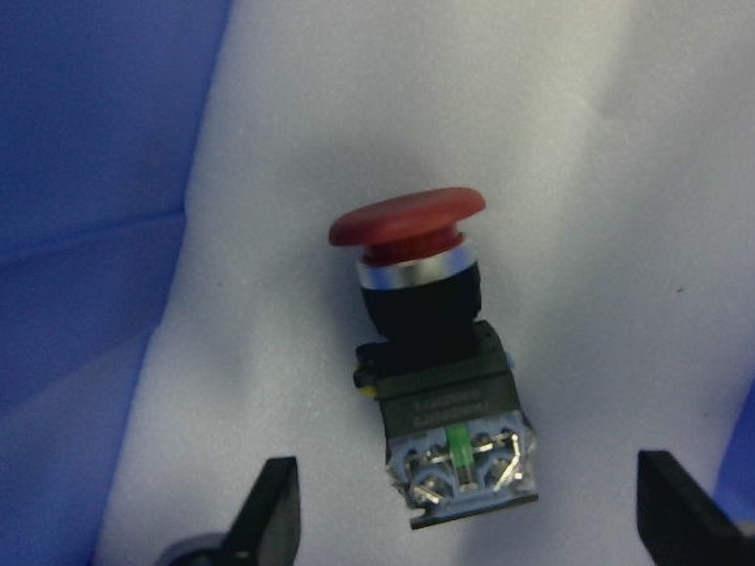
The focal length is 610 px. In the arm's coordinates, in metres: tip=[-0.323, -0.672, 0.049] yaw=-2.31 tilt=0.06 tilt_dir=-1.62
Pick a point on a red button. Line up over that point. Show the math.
Red button: pixel (407, 227)
Spot straight below the gripper: (464, 471)
Error right in the image: about -0.013 m
Error up in the image: about 0.065 m
Image right, in the arm's axes = (cos(yaw), sin(yaw)) = (cos(-2.31), sin(-2.31)) = (-0.674, -0.739)
Image up, in the arm's axes = (-sin(yaw), cos(yaw)) = (0.739, -0.674)
Move = error right * image right + error up * image up = -0.013 * (-0.674, -0.739) + 0.065 * (0.739, -0.674) = (0.057, -0.034) m
New position = tip + move = (-0.323, -0.672) + (0.057, -0.034) = (-0.266, -0.706) m
Length of the move = sqrt(0.057^2 + (-0.034)^2) = 0.066 m
Lined up to begin with (within 0.02 m)? 0.066 >= 0.02, so no
